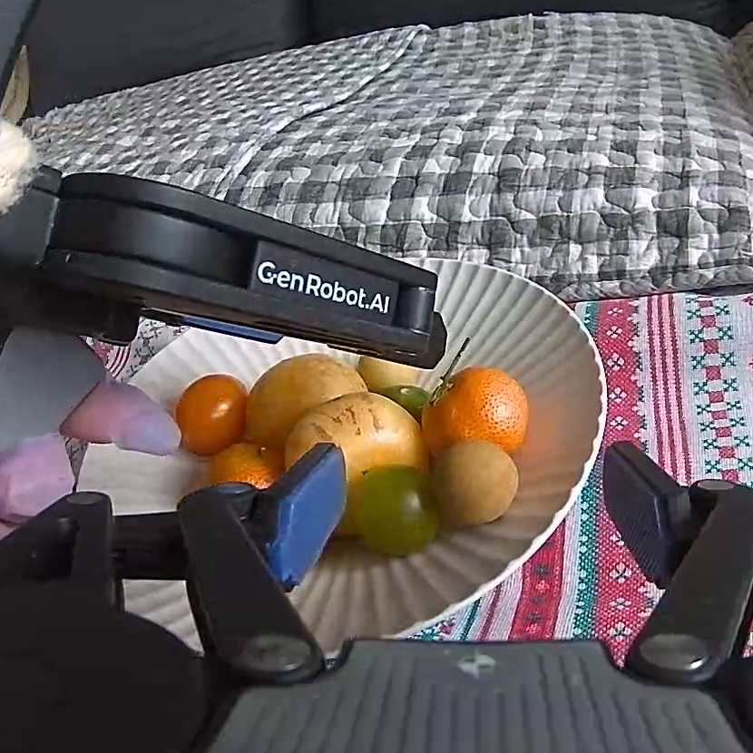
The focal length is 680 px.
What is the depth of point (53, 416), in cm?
12.8
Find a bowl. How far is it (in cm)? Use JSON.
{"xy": [574, 409], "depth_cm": 23.2}
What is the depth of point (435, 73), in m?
0.623
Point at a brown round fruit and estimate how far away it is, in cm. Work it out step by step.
Location: (474, 482)
Opposite edges: (433, 491), (518, 471)
Size in the image = sqrt((518 - 433)^2 + (491 - 471)^2) = 87 px
Actual size ≈ 2.7 cm
Depth = focal length * actual size / size in the image = 680 * 2.7 / 87 = 21.1 cm
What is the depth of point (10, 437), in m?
0.117
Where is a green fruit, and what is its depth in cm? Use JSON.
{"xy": [396, 511], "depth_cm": 20.6}
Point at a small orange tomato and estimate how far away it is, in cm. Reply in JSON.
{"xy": [210, 411], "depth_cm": 26.2}
